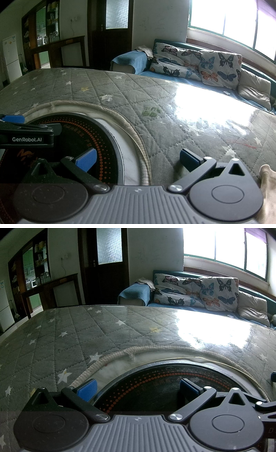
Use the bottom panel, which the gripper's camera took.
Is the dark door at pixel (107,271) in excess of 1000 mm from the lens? Yes
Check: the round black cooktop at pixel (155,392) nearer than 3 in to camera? No
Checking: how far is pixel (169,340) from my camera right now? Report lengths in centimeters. 22.1
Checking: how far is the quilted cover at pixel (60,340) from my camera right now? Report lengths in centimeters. 23.6
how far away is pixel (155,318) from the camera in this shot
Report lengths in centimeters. 29.4
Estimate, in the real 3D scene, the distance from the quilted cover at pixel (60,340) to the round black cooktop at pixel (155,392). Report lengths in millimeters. 217
